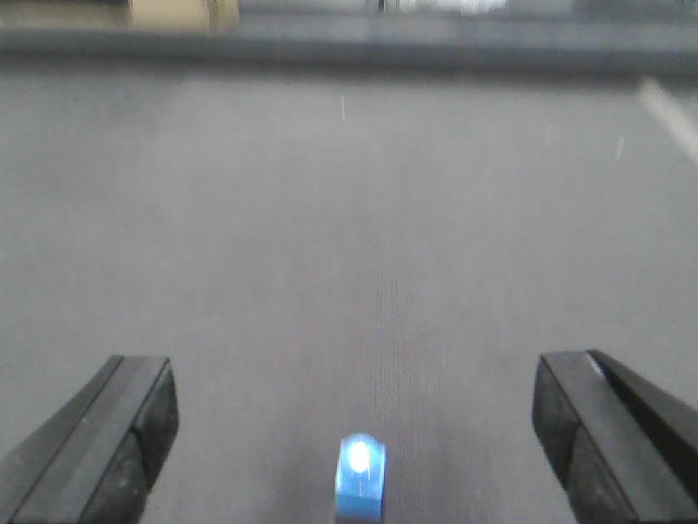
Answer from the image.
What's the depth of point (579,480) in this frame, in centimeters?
~9.7 cm.

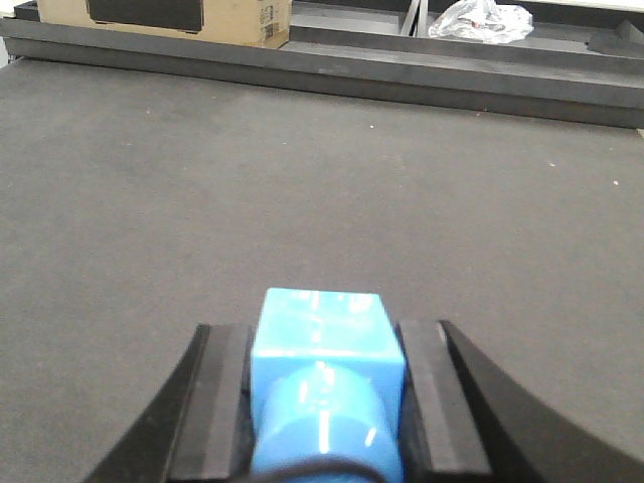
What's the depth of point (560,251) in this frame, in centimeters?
~64.6 cm.

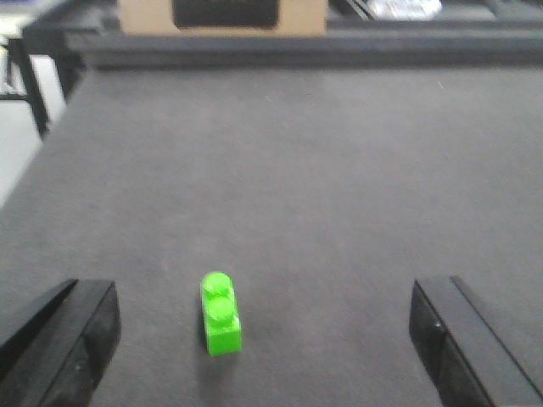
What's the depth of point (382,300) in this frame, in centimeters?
~47.7 cm.

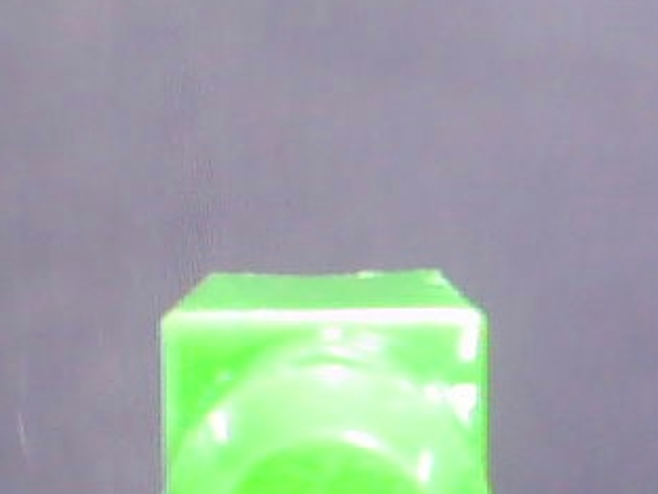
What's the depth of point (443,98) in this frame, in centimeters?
~65.3 cm.

